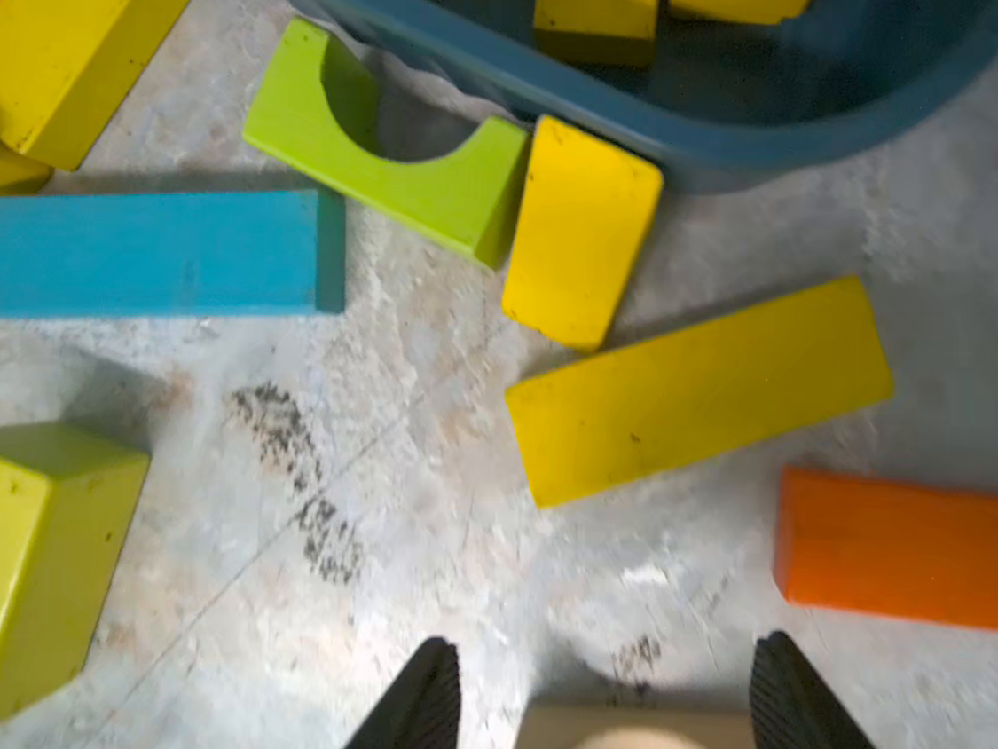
how much distance between gripper fingers and the small yellow wooden block at (674, 401)
A) 0.7 centimeters
B) 6.4 centimeters
C) 3.1 centimeters
D) 1.5 centimeters
B
Looking at the image, how far left or right of the fingertips is the short cuboid at (29, 493)?
A) 12.5 centimeters to the left
B) 12.5 centimeters to the right
A
depth of the short cuboid at (29, 493)
A) 13.3 centimeters
B) 20.3 centimeters
A
